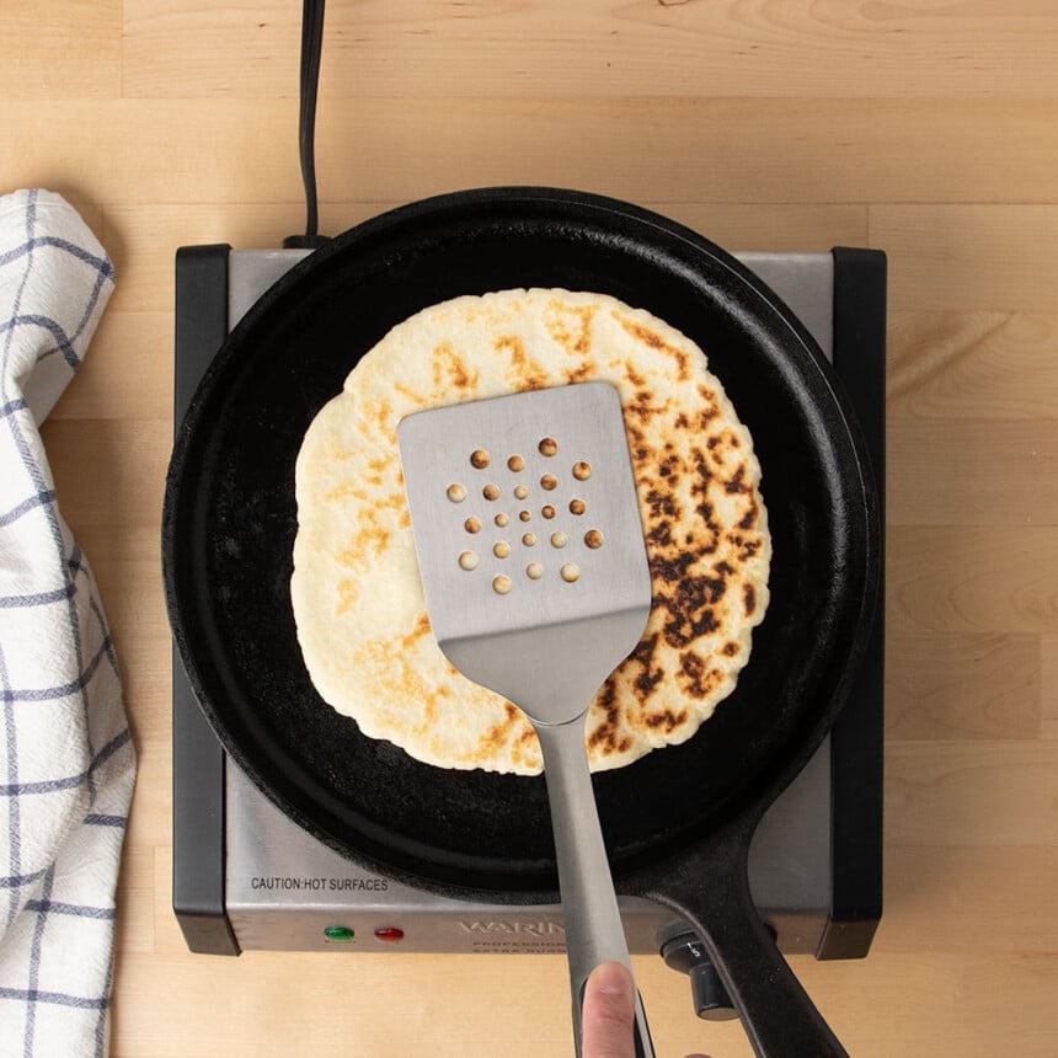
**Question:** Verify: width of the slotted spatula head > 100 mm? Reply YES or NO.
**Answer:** NO

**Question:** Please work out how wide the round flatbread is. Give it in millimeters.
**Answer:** 180

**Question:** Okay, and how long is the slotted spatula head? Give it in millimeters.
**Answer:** 117

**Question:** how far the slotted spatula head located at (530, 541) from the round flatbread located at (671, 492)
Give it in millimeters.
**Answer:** 60

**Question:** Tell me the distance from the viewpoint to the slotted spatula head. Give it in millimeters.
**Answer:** 591

